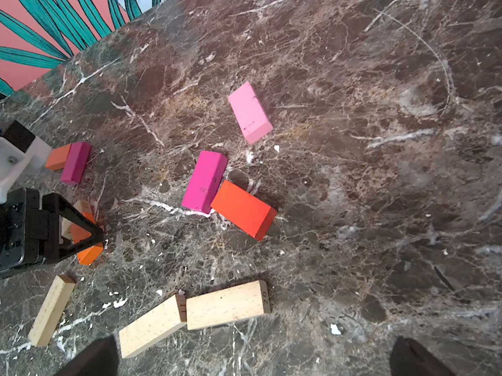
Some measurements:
**gripper aperture needed for the orange block seen at (x=239, y=206)? Report lengths in cm. Digits only.**
2.9

**From the camera, how far is the magenta block seen at (x=211, y=163)? Report lengths in cm. Digits only.**
29.3

